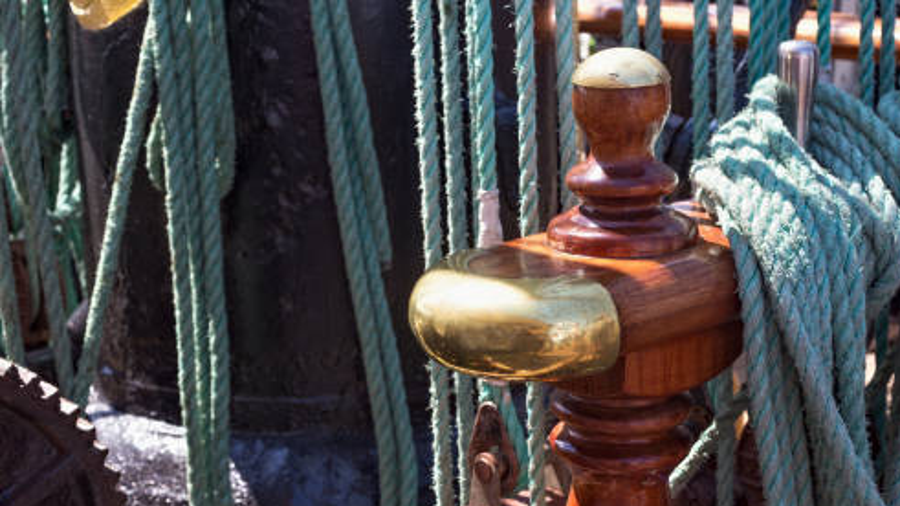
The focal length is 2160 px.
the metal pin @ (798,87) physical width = 0.1 ft
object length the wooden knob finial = 0.5 ft
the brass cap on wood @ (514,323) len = 0.5 ft
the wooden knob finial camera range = 5.6 ft
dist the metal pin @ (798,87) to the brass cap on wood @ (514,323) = 1.5 ft
